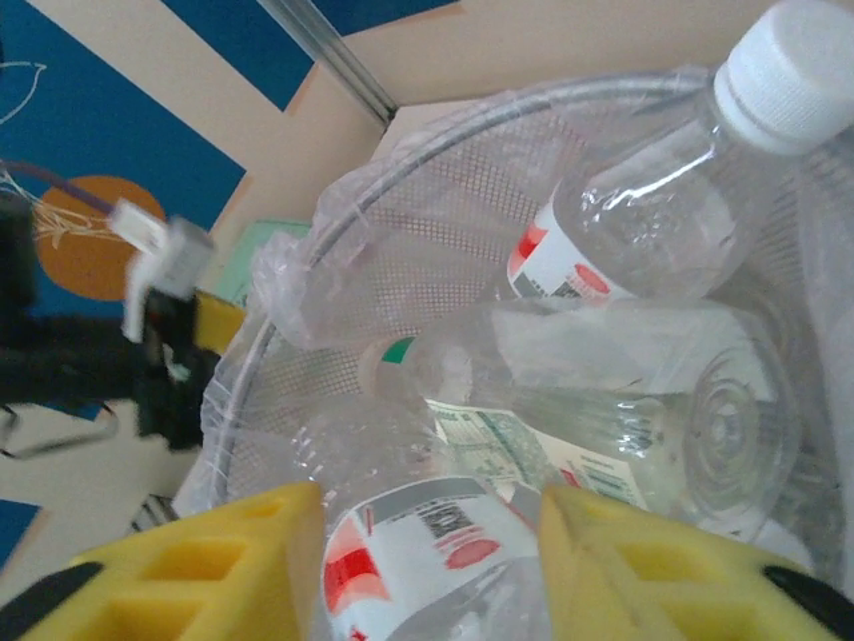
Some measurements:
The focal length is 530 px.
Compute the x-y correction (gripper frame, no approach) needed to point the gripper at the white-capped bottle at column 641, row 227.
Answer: Right by 61 mm, up by 28 mm.
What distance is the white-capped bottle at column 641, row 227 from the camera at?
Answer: 153 mm.
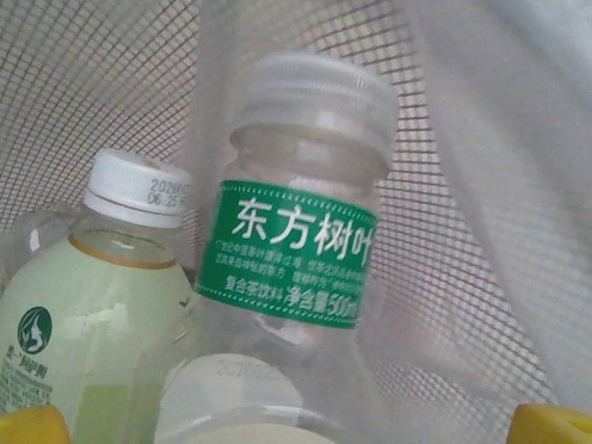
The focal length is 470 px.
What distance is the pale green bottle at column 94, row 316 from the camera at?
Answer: 133 mm.
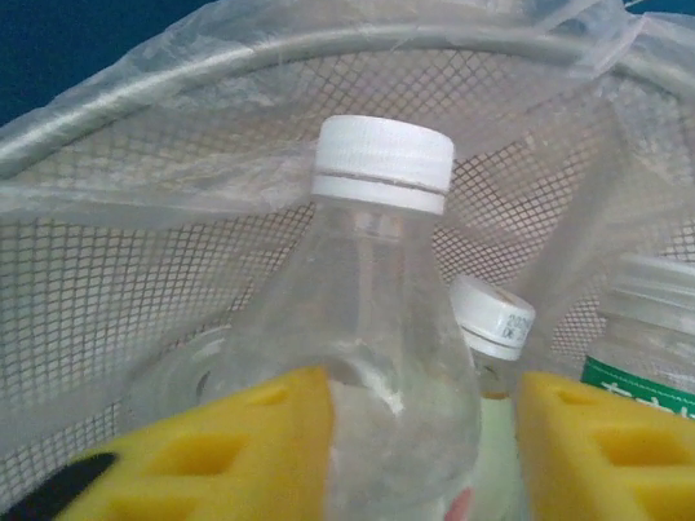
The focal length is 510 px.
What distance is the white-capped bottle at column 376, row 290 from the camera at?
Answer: 103 mm.
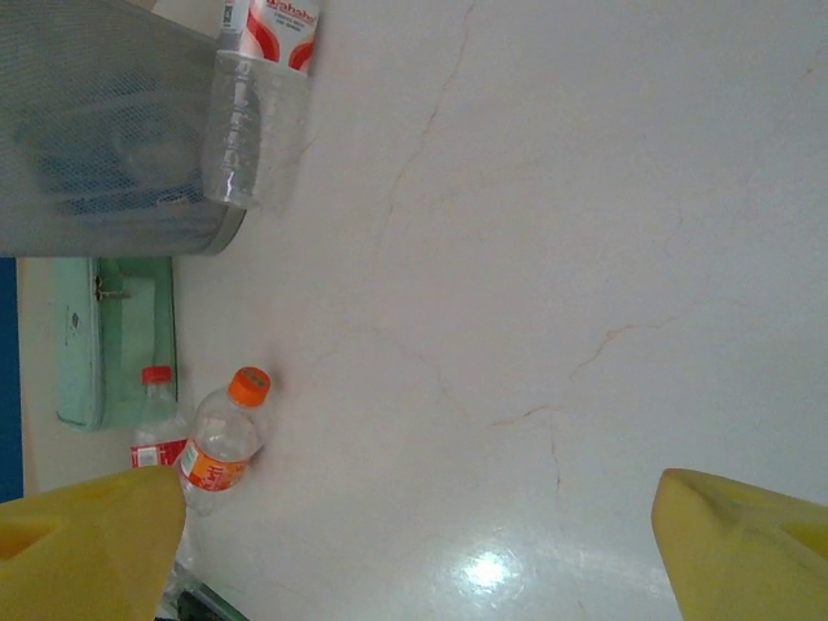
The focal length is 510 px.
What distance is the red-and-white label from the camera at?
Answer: 351 mm.
